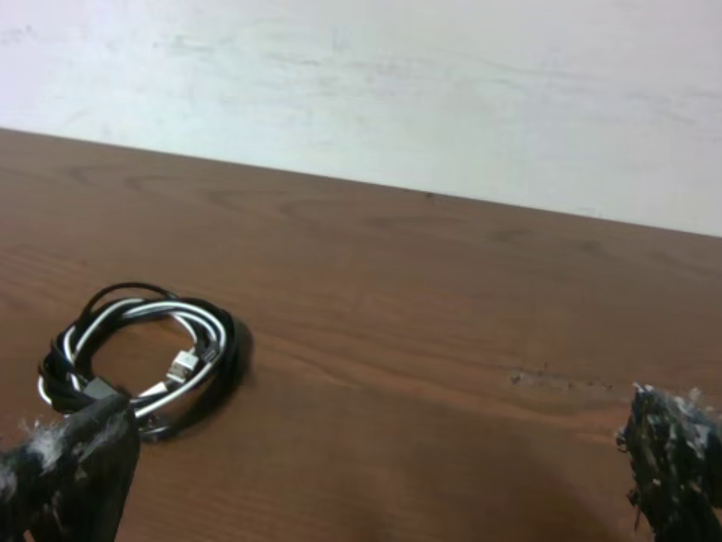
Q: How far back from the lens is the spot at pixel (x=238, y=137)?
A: 63.9 centimetres
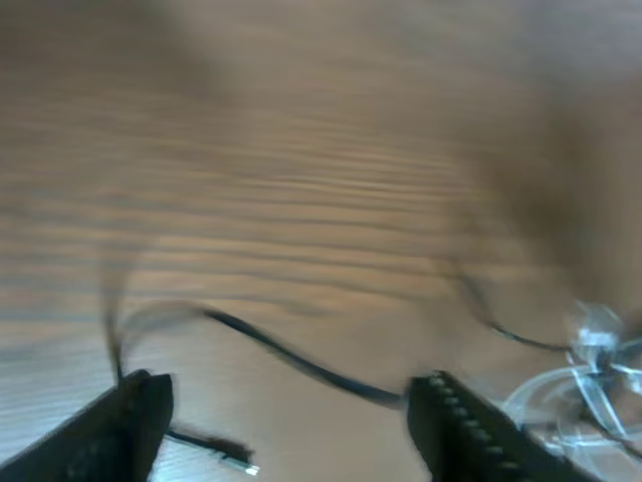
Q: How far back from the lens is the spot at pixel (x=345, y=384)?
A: 30.7 centimetres
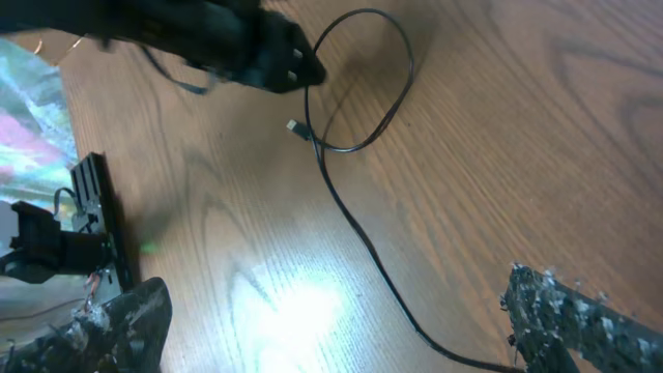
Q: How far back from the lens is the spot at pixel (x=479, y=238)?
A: 34.5 centimetres
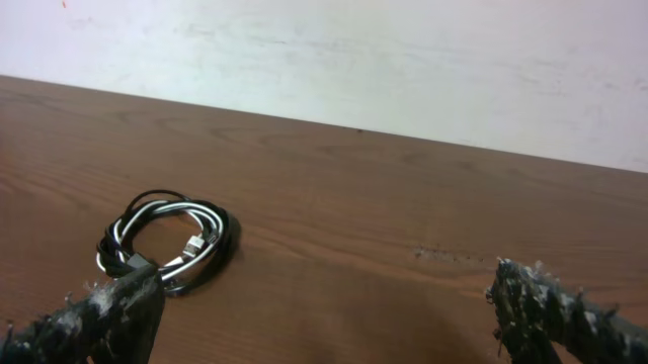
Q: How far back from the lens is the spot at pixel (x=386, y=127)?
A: 59.8 centimetres
